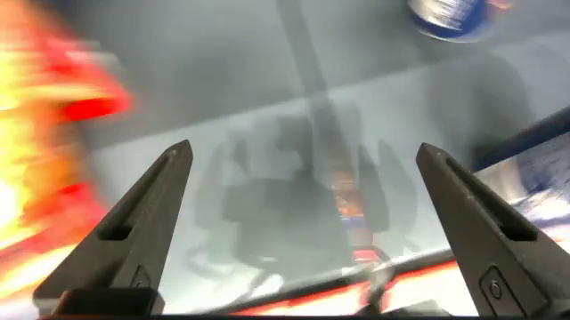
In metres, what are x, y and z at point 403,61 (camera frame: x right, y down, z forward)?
(0.098, -0.088, 0.242)

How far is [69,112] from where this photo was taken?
22.7 centimetres

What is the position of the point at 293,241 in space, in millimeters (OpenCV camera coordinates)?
(6, 52, 205)

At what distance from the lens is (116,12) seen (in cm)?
28.6

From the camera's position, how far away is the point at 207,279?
0.201 metres

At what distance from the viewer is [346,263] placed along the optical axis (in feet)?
0.648

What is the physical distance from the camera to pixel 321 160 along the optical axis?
0.221m

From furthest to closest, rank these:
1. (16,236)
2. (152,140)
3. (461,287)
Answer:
(152,140) → (461,287) → (16,236)

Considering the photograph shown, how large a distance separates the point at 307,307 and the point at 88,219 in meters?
0.155

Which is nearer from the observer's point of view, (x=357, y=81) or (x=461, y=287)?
(x=461, y=287)

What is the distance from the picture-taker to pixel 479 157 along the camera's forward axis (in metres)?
0.212

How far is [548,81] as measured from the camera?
8.91 inches

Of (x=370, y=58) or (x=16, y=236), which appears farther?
(x=370, y=58)

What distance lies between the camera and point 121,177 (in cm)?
22.9

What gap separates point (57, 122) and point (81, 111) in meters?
0.044

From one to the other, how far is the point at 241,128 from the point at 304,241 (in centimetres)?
10.1

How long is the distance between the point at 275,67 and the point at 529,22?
0.711 ft

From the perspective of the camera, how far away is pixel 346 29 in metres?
0.256

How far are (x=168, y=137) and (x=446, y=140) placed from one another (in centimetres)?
21.7

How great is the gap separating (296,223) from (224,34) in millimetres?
184

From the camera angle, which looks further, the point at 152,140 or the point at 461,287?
the point at 152,140

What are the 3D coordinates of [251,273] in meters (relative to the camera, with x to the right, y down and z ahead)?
(-0.023, 0.073, 0.200)

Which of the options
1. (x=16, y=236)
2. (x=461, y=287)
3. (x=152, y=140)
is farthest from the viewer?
(x=152, y=140)
